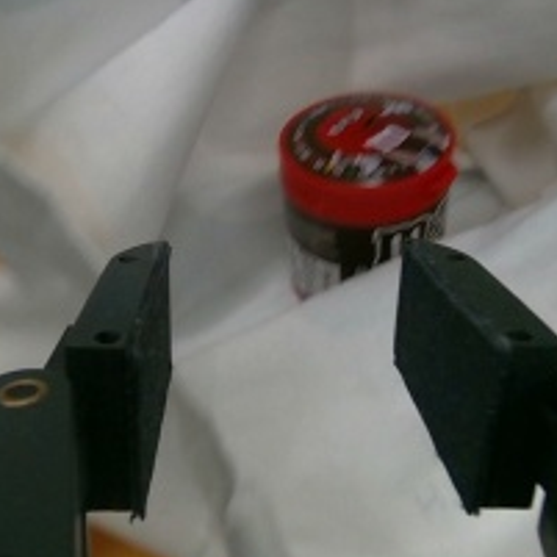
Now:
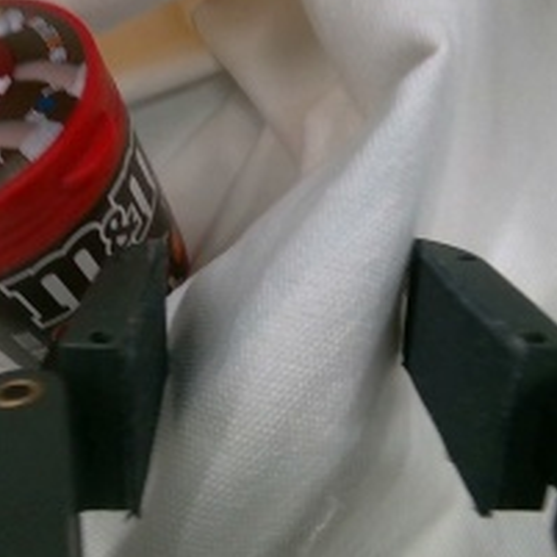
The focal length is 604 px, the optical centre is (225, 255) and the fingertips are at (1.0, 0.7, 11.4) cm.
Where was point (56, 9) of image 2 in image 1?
[429, 105]
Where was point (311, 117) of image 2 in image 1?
[541, 193]
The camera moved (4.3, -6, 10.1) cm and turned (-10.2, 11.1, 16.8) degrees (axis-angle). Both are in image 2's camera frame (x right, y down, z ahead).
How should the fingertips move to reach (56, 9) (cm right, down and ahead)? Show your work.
Same point in image 1: (429, 105)
Lens distortion: small
With the camera's turn undone = (429, 105) rotated by (10.2, -11.1, -16.8) degrees = (247, -45)
Shift in x = 247 - 56 = 191 px
Pixels from centre = 247 - 225 = 22 px
Depth = (focal length * move right - pixels from centre * move ahead) / shift = (604 * 4.3 - 22 * 10.1) / 191 = (2597.2 - 222.2) / 191 = 2375 / 191 = 12.4 cm
Right of the camera = (x - centre x) * depth / focal length = (56 - 225) * 12.4 / 604 = -3.5 cm
Down from the camera = (y - centre y) * depth / focal length = (9 - 255) * 12.4 / 604 = -5.1 cm
Offset = (right, down, depth) - fingertips = (-3.5, -5.1, 12.4) - (1.0, 0.7, 11.4) = (-4.5, -5.8, 1.0) cm
Between the fingers? no
